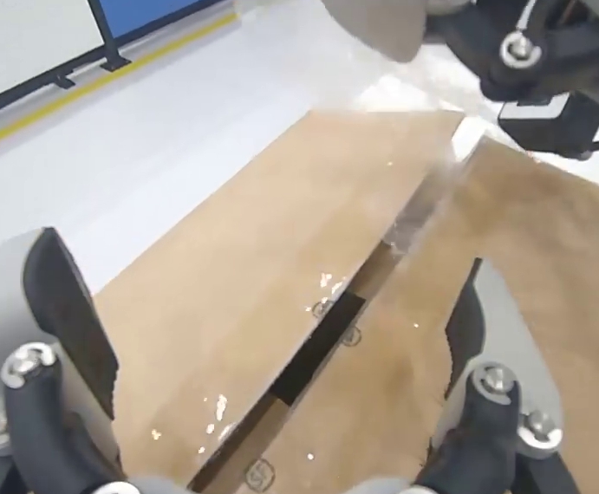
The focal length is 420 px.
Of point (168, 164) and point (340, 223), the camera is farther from point (168, 164).
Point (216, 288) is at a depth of 19.3 cm.
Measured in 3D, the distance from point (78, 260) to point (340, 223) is 128.8 cm.
